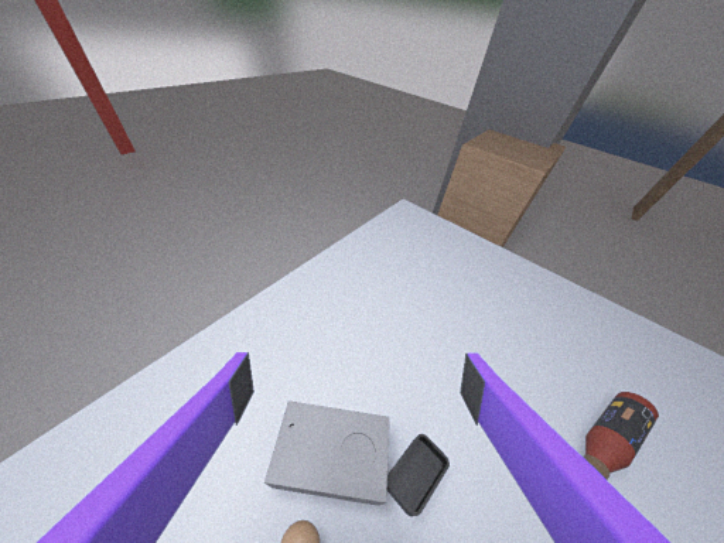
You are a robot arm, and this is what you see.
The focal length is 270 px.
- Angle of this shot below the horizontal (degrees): 46 deg
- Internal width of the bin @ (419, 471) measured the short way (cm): 4 cm
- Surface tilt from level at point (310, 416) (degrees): 0 deg
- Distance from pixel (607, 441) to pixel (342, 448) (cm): 36 cm
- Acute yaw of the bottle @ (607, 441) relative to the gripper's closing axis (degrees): 33 deg
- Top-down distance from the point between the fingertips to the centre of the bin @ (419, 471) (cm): 10 cm
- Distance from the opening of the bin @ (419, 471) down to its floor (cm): 2 cm
